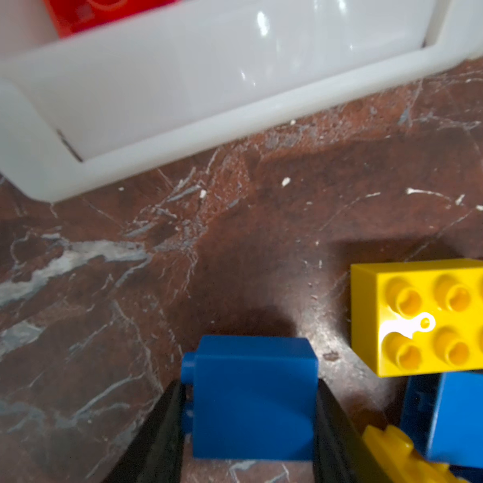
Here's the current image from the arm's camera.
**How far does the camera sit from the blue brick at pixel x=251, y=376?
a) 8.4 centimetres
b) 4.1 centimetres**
a

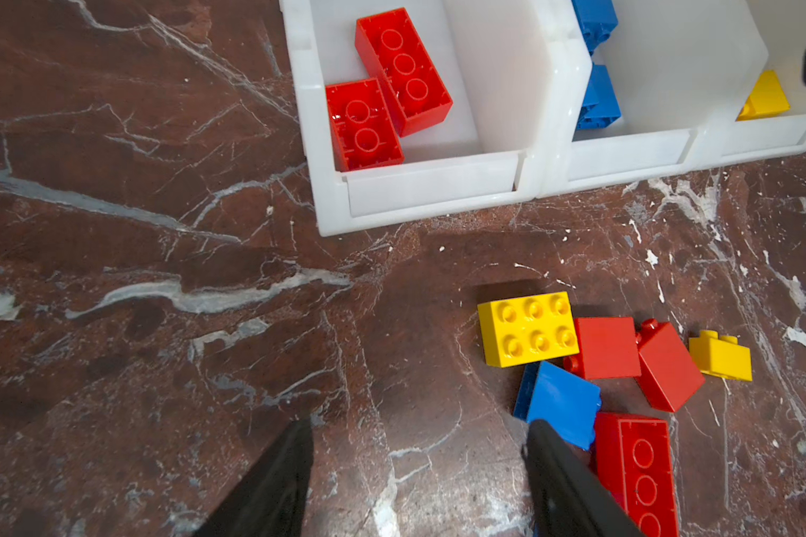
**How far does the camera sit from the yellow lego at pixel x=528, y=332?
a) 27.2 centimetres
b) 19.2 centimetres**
b

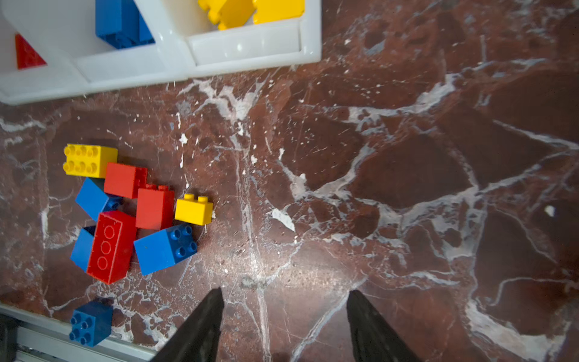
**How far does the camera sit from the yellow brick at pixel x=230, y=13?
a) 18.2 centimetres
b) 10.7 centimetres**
a

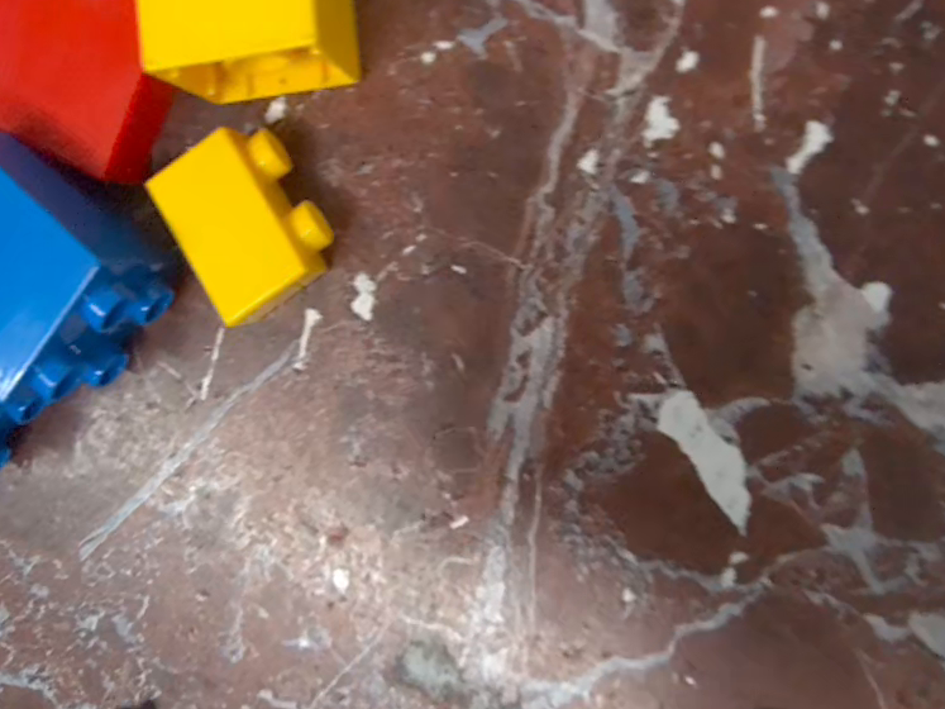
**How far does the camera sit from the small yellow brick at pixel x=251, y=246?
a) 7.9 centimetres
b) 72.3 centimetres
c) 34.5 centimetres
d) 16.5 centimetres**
d

